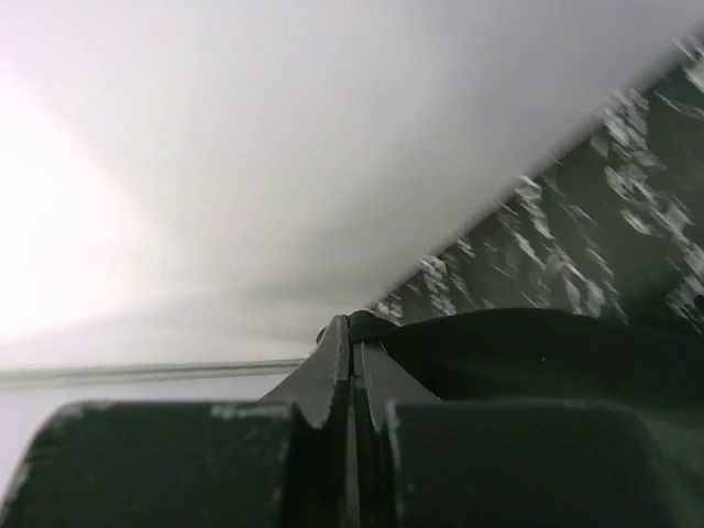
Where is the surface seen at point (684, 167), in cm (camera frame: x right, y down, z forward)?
(32.6, -10.0, 42.2)

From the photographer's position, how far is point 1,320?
24.82 inches

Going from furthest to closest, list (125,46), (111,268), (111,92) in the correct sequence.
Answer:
(111,268) > (111,92) > (125,46)

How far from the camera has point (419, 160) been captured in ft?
1.701

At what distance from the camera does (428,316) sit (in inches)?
28.95

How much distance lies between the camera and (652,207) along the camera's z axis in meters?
0.445

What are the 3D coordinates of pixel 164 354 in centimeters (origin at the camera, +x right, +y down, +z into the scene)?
(-40.7, 18.3, 91.0)

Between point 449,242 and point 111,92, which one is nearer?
point 111,92

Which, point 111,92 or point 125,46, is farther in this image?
point 111,92

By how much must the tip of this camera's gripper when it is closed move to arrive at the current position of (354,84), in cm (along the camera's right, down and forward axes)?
(0.0, -18.9, 24.4)

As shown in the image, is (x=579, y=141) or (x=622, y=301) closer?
(x=622, y=301)

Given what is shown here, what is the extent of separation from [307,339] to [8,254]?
633mm

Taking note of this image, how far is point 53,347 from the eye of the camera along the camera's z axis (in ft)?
2.470

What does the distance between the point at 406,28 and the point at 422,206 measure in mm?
287

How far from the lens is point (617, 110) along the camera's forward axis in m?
0.481

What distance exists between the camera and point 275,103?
392 mm

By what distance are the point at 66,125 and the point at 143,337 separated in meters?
0.525

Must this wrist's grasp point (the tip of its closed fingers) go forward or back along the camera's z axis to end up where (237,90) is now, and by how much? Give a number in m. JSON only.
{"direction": "forward", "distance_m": 0.221}

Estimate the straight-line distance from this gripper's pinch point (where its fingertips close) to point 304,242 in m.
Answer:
0.485

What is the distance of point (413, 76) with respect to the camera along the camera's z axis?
40.2 centimetres

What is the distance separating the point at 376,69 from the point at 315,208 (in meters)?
0.211

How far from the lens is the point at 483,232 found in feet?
2.103

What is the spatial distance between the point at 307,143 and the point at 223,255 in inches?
9.33

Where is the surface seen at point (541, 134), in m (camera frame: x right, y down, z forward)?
(0.230, -0.167, 0.532)

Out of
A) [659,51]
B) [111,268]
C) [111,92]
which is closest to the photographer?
[111,92]

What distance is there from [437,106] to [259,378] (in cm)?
83.8

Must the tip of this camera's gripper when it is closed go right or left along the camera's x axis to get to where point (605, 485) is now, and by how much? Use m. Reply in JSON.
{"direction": "right", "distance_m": 0.019}
